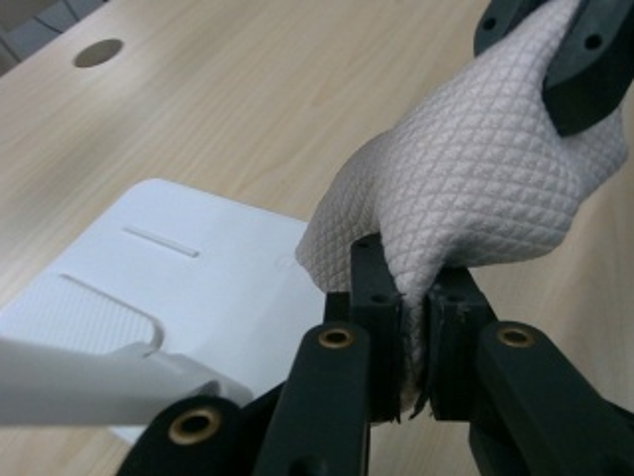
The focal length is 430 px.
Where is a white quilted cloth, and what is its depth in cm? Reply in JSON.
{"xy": [468, 183], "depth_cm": 8.1}
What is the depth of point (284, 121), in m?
0.30
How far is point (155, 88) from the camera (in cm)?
35.6
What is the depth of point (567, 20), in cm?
8.9
